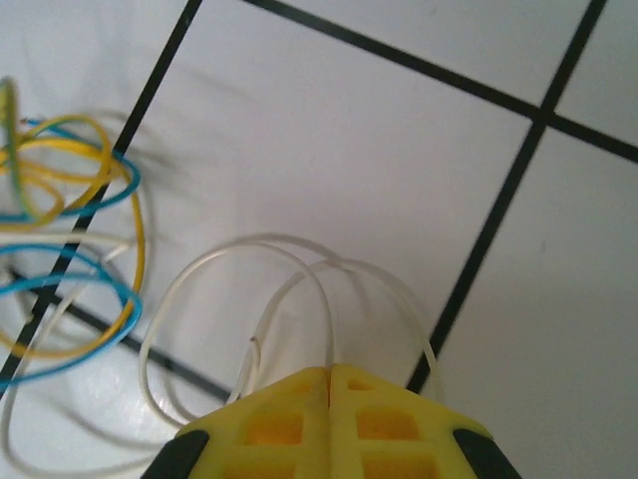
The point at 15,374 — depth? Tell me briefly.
The point at 15,374 sits about 10.8 cm away.
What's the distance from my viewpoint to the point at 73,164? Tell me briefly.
Roughly 11.1 cm from the viewpoint.
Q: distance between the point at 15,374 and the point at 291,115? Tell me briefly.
They're about 10.5 cm apart.
